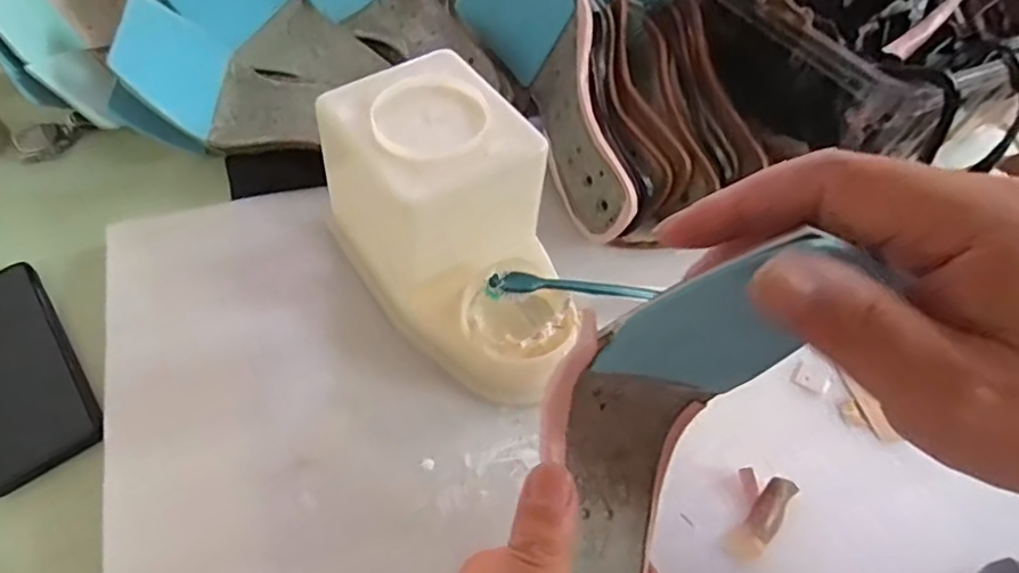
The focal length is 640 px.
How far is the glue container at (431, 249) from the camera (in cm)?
38.4
